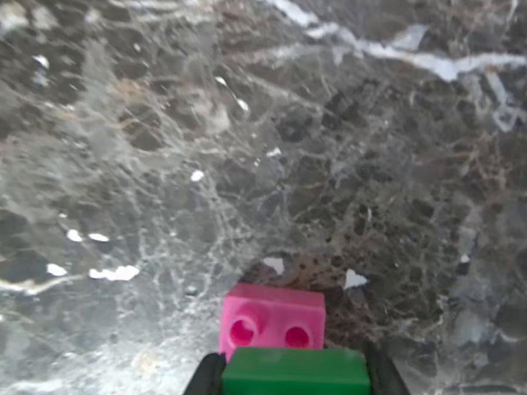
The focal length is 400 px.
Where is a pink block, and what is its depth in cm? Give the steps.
Location: (269, 317)
Edges: (221, 320), (324, 327)
Size in the image = sqrt((324 - 221)**2 + (327 - 320)**2) = 103 px
True size ~ 3.1 cm
Depth = focal length * true size / size in the image = 400 * 3.1 / 103 = 12.0 cm
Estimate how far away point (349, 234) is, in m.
0.140
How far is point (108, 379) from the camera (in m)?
0.140
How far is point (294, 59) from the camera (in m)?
0.148
